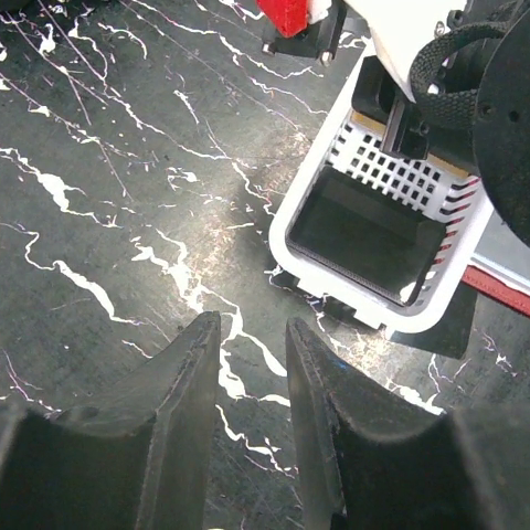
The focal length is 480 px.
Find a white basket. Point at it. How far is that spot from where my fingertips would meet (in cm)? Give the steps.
Where the fingertips would meet: at (249, 326), depth ≈ 14.9 cm
White basket: at (426, 187), depth ≈ 31.4 cm
Forward = object depth - fingertip depth = 31.4 - 14.9 = 16.5 cm
Right of the fingertips ≈ 11.4 cm
Down from the fingertips ≈ -7.2 cm
Total distance = √(forward² + right² + down²) = √(16.5² + 11.4² + (-7.2)²) = 21.3 cm
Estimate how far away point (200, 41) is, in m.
0.321
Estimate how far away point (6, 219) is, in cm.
29.3
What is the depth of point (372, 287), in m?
0.284
